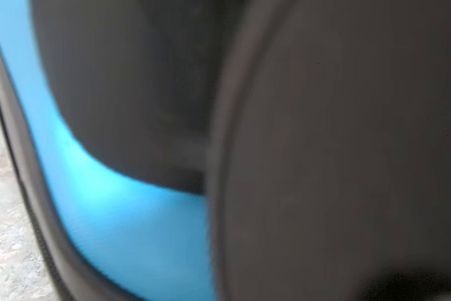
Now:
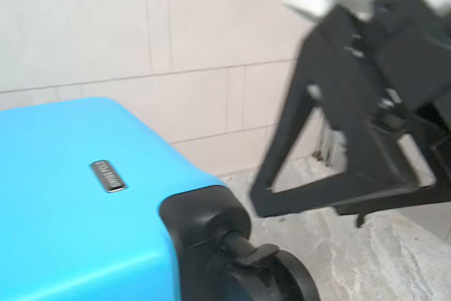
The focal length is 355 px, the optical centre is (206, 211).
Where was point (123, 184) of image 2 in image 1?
out of view
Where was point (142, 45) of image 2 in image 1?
out of view
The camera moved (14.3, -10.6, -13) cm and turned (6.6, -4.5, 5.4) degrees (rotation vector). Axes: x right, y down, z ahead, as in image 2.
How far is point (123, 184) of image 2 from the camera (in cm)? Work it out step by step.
Same point in image 1: out of view, so can't triangulate
Depth ≈ 26.1 cm
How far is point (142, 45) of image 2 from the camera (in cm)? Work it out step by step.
Same point in image 1: out of view, so can't triangulate
Depth ≈ 60.3 cm
